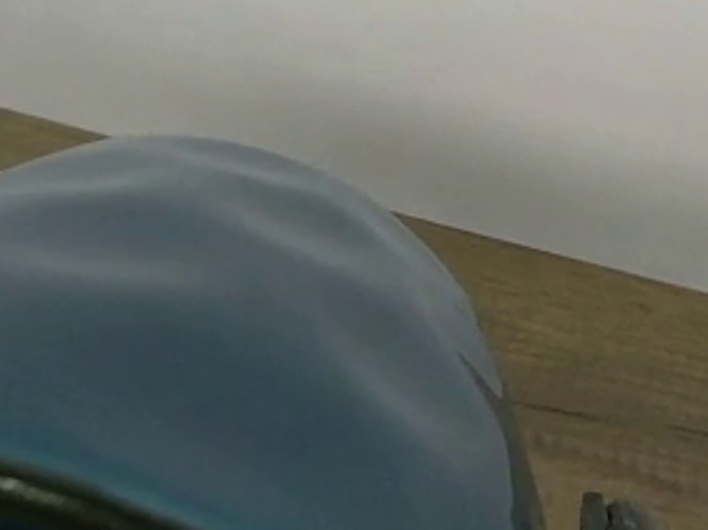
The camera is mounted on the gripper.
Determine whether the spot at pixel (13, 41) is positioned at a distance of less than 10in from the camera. No
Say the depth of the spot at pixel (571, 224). Along the camera's viewing axis, the spot at pixel (571, 224) is 17.0in out.
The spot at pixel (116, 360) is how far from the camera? The spot at pixel (116, 360) lies at roughly 2.8in from the camera.
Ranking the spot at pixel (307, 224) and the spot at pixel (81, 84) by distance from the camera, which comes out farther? Checking the spot at pixel (307, 224) against the spot at pixel (81, 84), the farther from the camera turns out to be the spot at pixel (81, 84).
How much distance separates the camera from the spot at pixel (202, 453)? The distance from the camera to the spot at pixel (202, 453) is 2.6in.
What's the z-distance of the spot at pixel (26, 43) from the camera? From the lens, the spot at pixel (26, 43) is about 20.3in away.
